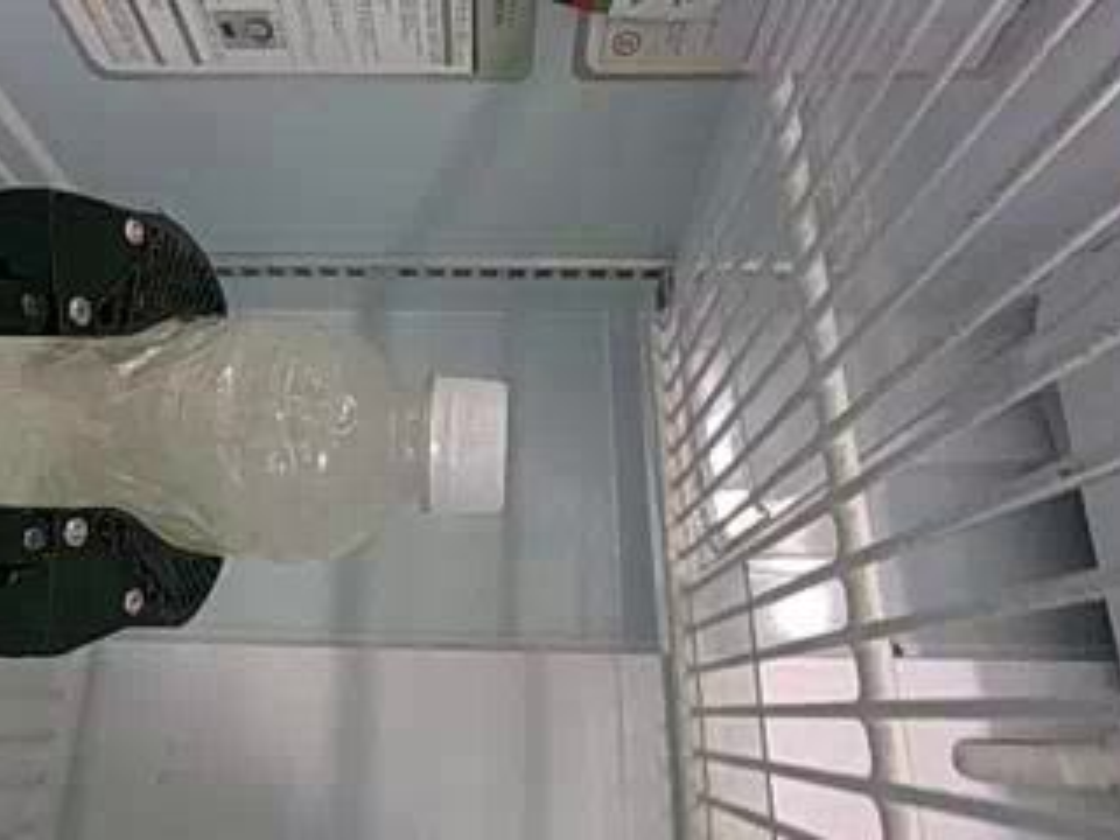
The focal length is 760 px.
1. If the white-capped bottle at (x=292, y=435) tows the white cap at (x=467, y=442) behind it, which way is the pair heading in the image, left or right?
Left
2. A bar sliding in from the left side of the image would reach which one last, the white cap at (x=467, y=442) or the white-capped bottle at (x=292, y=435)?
The white cap
